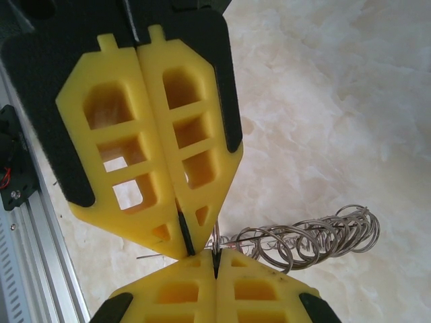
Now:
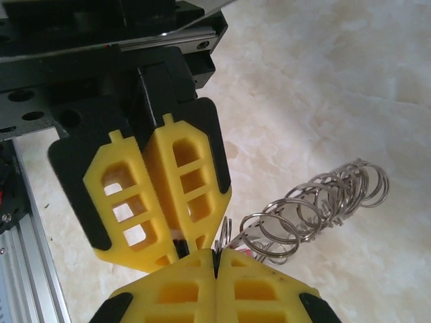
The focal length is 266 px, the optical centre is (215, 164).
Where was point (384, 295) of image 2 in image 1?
[408, 276]
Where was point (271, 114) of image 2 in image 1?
[289, 88]
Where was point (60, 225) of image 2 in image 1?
hidden
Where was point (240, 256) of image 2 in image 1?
on the gripper
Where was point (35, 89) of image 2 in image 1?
moved
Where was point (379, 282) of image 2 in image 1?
[403, 263]
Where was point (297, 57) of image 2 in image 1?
[320, 25]
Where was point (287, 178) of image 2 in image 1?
[306, 155]
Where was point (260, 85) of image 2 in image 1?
[278, 57]
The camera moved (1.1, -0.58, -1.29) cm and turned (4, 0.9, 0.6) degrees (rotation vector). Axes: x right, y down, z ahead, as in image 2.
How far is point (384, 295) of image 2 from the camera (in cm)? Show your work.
Same point in image 1: (408, 276)
Lens distortion: small
Without the rotation = (408, 276) rotated by (-4, -0.9, -0.6) degrees = (409, 295)
Parallax in x = 409 − 384 = 25 px
Pixels from centre = 409 − 215 = 194 px
Depth = (focal length × move right − pixels from centre × move ahead) ÷ parallax = (266 × 1.1 − 194 × (-1.29)) ÷ 25 = (292.6 − (-250.26)) ÷ 25 = 542.86 ÷ 25 = 21.7 cm
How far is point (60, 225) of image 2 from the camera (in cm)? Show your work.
Same point in image 1: hidden, so can't triangulate
Depth by eye ≈ 37.4 cm
